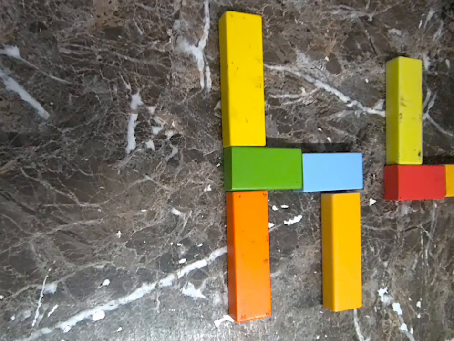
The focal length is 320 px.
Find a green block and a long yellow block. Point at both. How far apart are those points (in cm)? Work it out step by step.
Green block: pixel (258, 168), depth ~ 23.7 cm
Long yellow block: pixel (404, 69), depth ~ 28.5 cm
Difference in the image plane ~ 16.4 cm
Depth difference = 28.5 - 23.7 = 4.8 cm
Straight-line distance = sqrt(difference in the image plane**2 + depth difference**2) = sqrt(16.4**2 + 4.8**2) = 17.1 cm
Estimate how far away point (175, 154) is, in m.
0.232
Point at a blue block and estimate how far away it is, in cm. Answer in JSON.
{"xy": [334, 172], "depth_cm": 26.1}
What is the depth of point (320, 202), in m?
0.274
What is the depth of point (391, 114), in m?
0.291
